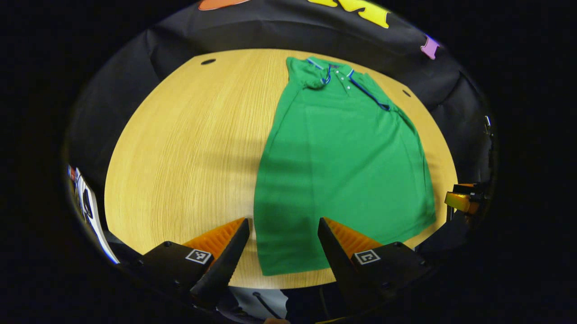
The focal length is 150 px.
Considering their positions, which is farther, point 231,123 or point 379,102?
point 379,102

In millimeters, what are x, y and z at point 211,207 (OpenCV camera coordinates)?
(-91, 58, 151)

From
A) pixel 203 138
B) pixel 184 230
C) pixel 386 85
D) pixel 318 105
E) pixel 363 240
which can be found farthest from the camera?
pixel 386 85

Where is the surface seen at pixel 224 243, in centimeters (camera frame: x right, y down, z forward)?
(-4.8, 6.8, 8.9)

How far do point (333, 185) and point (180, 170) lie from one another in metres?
0.21

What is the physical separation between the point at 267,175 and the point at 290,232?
0.08 m

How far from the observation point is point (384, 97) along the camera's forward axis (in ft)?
0.99

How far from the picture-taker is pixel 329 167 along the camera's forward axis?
0.623 ft

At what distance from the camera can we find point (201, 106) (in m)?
0.21

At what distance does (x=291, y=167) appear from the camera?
7.26 inches

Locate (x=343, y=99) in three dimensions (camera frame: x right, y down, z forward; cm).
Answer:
(12.2, -16.3, 26.7)

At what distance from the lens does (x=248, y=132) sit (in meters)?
0.20

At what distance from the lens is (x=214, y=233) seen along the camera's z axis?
0.10 meters

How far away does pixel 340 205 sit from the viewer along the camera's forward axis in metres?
0.17

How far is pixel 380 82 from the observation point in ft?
1.24

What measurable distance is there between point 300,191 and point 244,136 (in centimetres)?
11.7

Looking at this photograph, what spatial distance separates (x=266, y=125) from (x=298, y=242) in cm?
18.9

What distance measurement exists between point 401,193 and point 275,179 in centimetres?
21.2

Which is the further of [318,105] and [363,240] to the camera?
[318,105]

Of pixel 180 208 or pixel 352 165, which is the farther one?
pixel 352 165

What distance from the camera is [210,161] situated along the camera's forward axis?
0.571ft

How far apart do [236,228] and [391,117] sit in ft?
1.28

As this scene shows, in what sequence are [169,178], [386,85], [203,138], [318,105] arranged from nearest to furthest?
[169,178] → [203,138] → [318,105] → [386,85]
